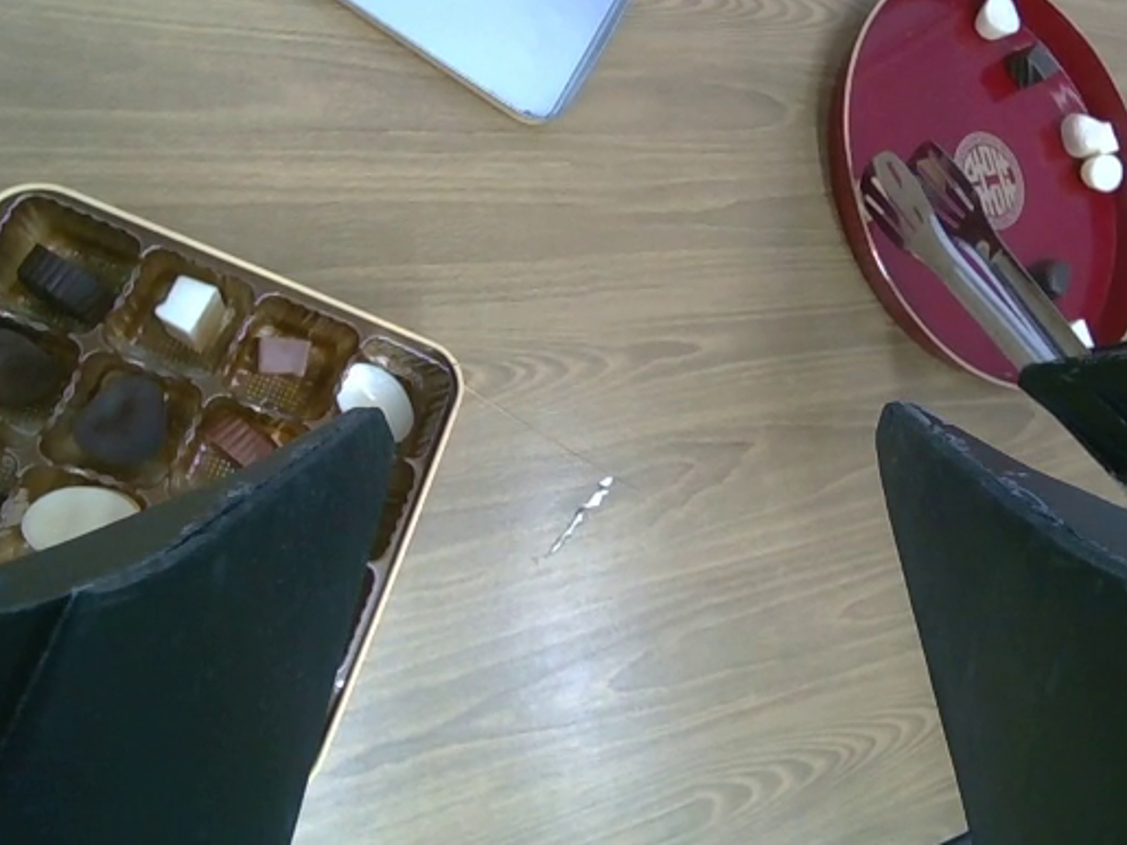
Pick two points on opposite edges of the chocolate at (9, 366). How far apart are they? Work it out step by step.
True size ≈ 2.8 cm
Opposite edges: (9, 331), (9, 406)
Size in the image = 406 − 331 = 75 px
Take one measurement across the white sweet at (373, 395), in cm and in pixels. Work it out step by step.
True size ≈ 3.3 cm
Opposite edges: (344, 379), (413, 418)
Size in the image = √((413 − 344)² + (418 − 379)²) = 79 px
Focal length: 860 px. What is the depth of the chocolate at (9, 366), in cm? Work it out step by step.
Distance from the camera = focal length × true size ÷ size in the image = 860 × 2.8 ÷ 75 = 32.1 cm
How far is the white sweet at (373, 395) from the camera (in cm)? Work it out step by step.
Distance from the camera = focal length × true size ÷ size in the image = 860 × 3.3 ÷ 79 = 35.9 cm
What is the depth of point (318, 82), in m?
0.41
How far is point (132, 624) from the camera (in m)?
0.07
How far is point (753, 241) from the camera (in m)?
0.51
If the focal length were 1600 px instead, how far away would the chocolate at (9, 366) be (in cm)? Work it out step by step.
Distance from the camera = focal length × true size ÷ size in the image = 1600 × 2.8 ÷ 75 = 59.7 cm
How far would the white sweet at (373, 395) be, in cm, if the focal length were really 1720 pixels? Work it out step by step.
Distance from the camera = focal length × true size ÷ size in the image = 1720 × 3.3 ÷ 79 = 71.8 cm
